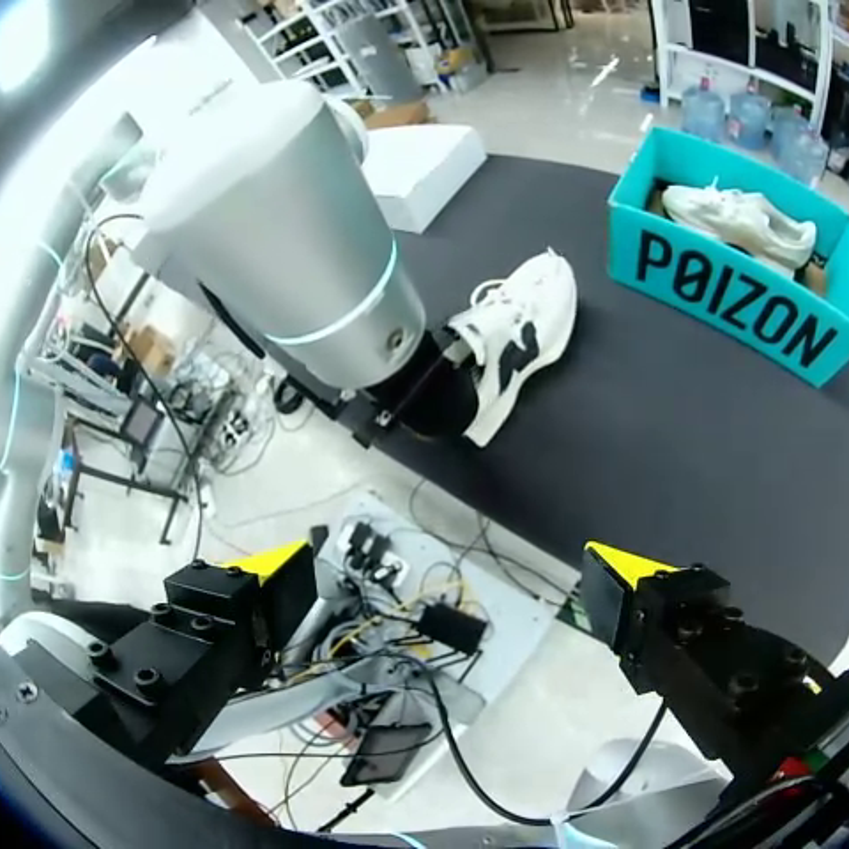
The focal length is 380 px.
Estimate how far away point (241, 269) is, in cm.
13.0
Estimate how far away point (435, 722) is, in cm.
73.5
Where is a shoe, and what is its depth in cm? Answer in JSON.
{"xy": [515, 328], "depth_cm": 44.4}
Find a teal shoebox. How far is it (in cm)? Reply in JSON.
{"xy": [673, 264], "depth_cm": 41.2}
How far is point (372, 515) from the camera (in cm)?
123.7
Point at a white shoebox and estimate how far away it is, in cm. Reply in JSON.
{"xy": [418, 167], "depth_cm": 64.0}
